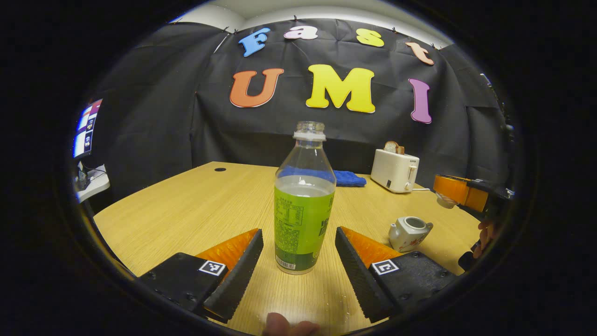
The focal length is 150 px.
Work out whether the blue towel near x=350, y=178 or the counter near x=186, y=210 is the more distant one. blue towel
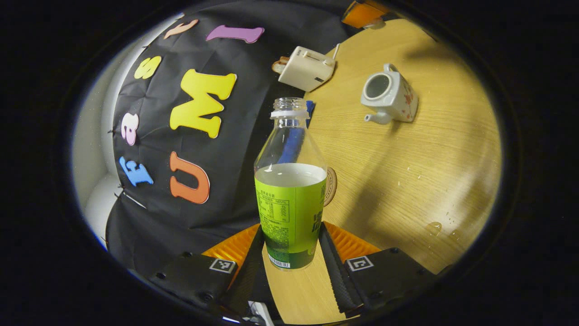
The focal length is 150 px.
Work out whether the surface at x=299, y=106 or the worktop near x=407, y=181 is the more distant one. worktop near x=407, y=181
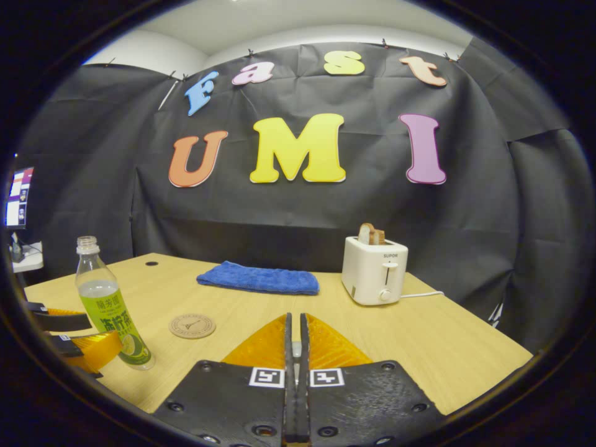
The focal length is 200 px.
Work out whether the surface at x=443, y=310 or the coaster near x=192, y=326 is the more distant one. surface at x=443, y=310
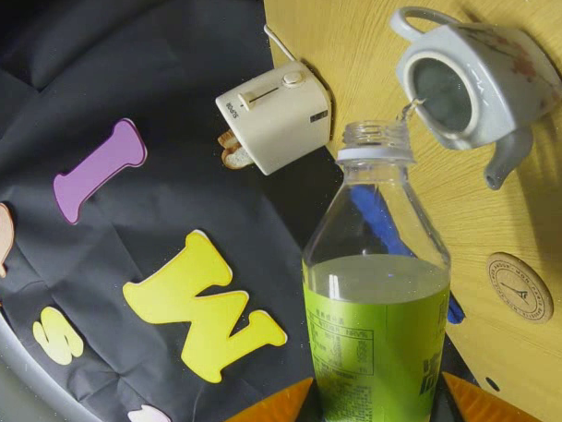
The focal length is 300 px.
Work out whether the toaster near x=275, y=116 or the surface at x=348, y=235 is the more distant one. toaster near x=275, y=116
